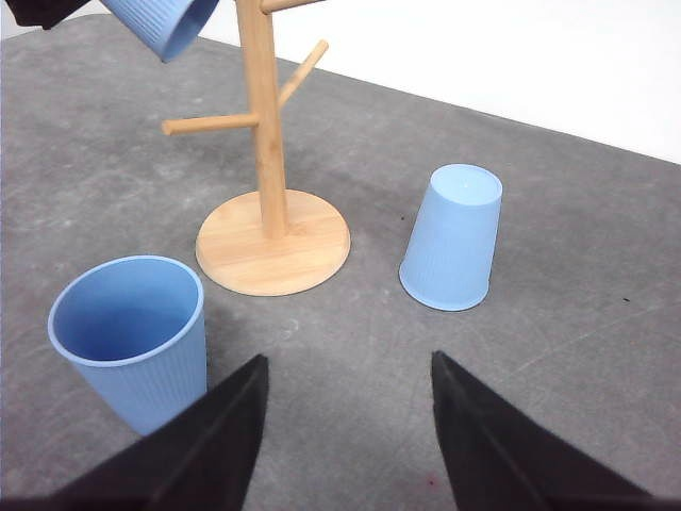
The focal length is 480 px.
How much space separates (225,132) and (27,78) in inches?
14.00

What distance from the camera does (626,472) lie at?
0.328 metres

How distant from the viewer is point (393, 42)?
0.721 meters

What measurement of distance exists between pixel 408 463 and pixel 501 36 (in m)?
0.558

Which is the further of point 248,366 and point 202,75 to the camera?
point 202,75

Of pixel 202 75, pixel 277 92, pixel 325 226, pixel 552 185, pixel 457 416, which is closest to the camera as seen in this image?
pixel 457 416

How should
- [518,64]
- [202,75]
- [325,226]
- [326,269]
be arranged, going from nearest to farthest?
[326,269] < [325,226] < [518,64] < [202,75]

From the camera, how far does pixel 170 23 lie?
26.7 cm

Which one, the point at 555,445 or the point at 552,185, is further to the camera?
the point at 552,185

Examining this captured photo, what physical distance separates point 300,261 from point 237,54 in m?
0.538

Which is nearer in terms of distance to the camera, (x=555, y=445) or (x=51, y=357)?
(x=555, y=445)

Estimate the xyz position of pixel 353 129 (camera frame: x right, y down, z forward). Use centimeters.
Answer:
(0.5, -17.0, 65.7)

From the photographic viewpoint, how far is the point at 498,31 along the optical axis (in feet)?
2.106

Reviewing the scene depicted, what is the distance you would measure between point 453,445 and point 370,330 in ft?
0.996

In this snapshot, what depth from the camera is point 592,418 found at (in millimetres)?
355

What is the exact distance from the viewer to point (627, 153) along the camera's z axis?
633 millimetres

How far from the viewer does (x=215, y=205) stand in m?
0.523

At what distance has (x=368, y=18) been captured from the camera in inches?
28.26

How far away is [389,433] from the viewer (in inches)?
13.42

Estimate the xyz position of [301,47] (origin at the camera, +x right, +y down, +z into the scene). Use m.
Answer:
(-0.080, -0.344, 0.803)

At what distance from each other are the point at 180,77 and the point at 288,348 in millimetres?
551

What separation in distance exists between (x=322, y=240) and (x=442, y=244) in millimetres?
131

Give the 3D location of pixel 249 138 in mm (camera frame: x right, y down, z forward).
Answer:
(-131, -150, 628)
